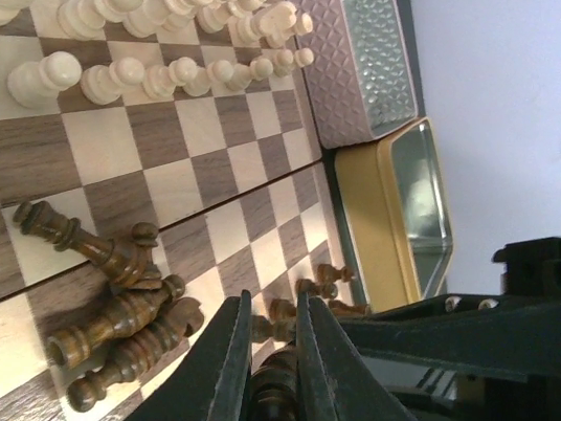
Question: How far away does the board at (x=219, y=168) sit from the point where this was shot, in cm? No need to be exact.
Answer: 23

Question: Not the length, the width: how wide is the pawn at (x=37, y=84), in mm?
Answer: 14

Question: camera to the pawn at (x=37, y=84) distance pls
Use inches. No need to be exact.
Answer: 6

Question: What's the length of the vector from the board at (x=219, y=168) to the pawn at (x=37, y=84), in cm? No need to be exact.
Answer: 11

